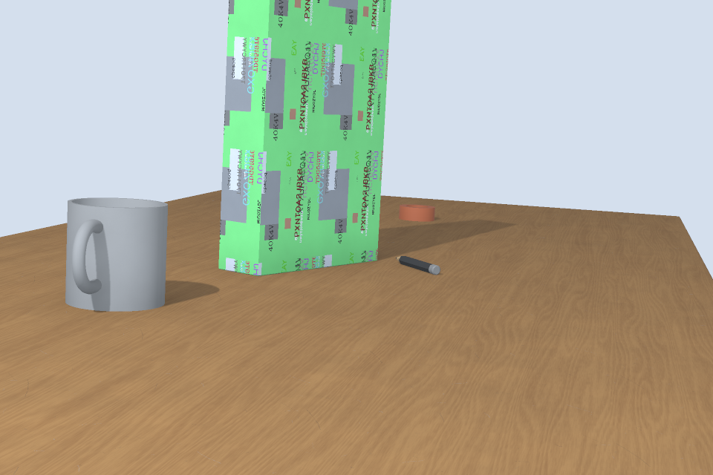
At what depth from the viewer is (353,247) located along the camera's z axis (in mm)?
1249

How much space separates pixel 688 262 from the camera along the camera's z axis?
1.408 metres

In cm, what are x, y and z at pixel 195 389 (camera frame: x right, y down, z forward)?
(-9.4, 8.9, 70.7)

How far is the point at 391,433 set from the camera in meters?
0.636

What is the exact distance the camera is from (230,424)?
0.637 metres

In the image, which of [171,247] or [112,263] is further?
[171,247]

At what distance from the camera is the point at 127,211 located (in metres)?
0.923

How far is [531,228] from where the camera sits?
1693mm

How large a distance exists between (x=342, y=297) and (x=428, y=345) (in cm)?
19.2

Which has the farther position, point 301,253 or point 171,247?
point 171,247

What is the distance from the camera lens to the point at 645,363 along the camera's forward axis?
2.765ft

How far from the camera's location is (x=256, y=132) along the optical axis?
3.697 ft

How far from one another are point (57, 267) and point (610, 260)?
2.054 feet

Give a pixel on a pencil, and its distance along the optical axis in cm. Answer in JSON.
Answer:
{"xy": [419, 265], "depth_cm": 122.6}

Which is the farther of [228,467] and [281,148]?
[281,148]

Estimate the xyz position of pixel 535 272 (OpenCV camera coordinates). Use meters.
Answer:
(0.187, 0.037, 1.258)

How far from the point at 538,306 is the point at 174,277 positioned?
330mm

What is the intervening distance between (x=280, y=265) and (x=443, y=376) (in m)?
0.416
